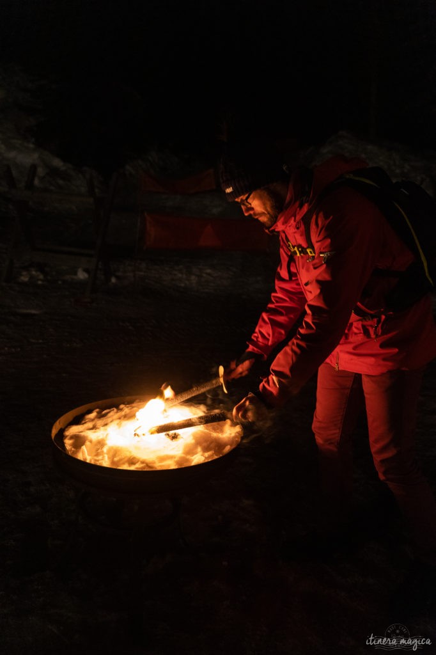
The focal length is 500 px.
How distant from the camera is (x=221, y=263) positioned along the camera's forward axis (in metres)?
10.8

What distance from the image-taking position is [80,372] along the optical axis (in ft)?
17.8

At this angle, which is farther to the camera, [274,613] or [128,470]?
[274,613]

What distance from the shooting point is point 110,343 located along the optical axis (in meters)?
6.33

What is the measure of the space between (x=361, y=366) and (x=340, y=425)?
1.61 ft

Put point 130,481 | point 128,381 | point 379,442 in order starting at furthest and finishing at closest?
1. point 128,381
2. point 379,442
3. point 130,481

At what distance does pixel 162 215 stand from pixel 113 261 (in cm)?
197

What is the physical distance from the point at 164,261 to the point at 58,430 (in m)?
8.34

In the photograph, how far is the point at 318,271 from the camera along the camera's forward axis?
2219mm

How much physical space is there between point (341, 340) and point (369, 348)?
0.18 metres

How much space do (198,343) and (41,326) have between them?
7.05ft

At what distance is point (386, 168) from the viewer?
18219 millimetres

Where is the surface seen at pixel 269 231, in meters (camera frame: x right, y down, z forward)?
(0.26, -0.49, 2.52)

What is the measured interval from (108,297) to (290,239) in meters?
6.09

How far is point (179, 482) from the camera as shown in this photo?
2.20 meters

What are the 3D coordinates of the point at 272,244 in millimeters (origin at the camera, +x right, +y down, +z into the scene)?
(1205, -1846, 11102)

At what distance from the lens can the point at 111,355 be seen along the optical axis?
5953mm

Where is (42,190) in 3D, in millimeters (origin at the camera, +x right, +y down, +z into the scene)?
(-2842, -2221, 8062)

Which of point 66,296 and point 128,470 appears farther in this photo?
point 66,296

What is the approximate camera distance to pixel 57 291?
8.23 metres

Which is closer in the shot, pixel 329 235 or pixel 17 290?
pixel 329 235

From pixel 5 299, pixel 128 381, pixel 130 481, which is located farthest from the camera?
pixel 5 299

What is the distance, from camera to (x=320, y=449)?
3014 mm
